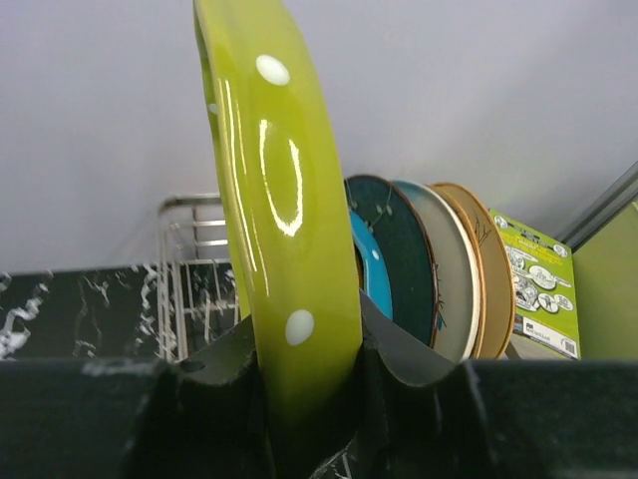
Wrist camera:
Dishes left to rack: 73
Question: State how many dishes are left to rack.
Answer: 73 dishes

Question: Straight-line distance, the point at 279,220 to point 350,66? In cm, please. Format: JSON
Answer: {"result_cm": 28.9}

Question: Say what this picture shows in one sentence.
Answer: A gripper holds a yellow-green dish with white dots in front of a wire rack and several upright plates.

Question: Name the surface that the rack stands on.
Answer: A black marble-patterned surface with white veins

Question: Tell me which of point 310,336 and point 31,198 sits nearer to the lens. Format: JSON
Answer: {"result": "point 310,336"}

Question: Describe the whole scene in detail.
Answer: A dark two-fingered gripper holds a shiny yellow-green dish with white dots, seen edge-on in the foreground. Behind it, a metal wire rack and a row of upright plates in blue, dark green, white and tan stand on a black marbled surface. A green printed box or booklet is at the right, with a plain pale wall behind.

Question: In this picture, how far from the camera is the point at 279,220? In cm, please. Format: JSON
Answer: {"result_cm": 7.6}

